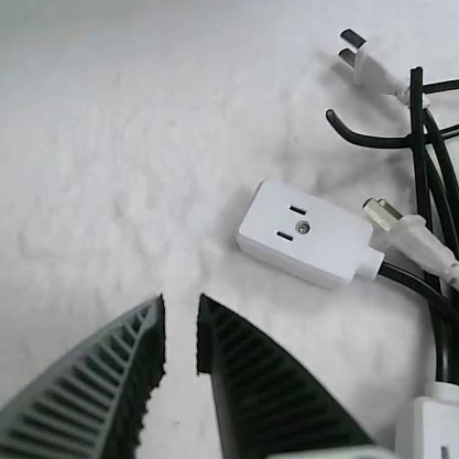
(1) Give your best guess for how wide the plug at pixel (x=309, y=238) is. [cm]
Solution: About 3.2 cm.
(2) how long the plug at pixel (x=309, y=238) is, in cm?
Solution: My estimate is 5.5 cm.
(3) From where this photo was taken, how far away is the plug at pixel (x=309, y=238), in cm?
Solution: Maybe 19.7 cm.
